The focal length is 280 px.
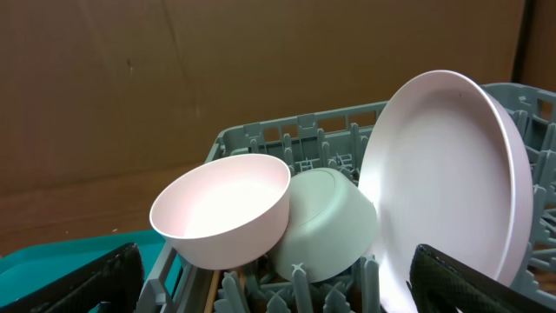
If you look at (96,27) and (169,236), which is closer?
(169,236)

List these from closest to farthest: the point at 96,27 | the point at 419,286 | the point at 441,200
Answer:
1. the point at 419,286
2. the point at 441,200
3. the point at 96,27

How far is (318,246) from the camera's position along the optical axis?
0.228 meters

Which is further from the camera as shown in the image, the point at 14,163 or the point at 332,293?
the point at 14,163

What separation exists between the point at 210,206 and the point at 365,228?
0.141 metres

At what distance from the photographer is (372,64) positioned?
55.4cm

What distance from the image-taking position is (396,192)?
10.47 inches

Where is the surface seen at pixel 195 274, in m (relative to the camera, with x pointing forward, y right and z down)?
(0.260, -0.074, 0.110)

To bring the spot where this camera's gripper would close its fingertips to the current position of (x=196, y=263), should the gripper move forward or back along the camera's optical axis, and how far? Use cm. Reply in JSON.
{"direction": "forward", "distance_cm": 10.9}

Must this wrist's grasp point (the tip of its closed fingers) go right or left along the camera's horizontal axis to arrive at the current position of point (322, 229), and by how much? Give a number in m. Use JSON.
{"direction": "right", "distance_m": 0.039}

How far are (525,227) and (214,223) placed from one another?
0.212 metres

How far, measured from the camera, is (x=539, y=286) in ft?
0.755

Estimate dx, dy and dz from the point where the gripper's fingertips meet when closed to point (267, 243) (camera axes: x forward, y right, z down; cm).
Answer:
(11.4, -0.6, 3.0)

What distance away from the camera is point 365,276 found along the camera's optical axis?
0.672 ft

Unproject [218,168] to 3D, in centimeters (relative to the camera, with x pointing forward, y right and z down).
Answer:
(28.2, -5.7, 1.3)

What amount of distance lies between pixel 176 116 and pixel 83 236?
0.902 feet

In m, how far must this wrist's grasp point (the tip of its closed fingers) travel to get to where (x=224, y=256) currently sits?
0.112

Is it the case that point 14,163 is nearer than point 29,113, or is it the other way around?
point 29,113

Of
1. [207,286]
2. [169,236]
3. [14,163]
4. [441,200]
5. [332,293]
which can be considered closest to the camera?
[169,236]

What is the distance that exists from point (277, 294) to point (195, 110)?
0.433 m

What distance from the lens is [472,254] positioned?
0.179m

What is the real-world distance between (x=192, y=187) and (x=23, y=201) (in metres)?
0.599

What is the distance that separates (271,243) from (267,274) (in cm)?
10.0

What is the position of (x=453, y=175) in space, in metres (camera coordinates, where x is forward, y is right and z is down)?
(0.204, 0.130, 0.014)

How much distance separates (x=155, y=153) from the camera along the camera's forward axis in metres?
0.626

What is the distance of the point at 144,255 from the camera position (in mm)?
381

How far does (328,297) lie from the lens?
239mm
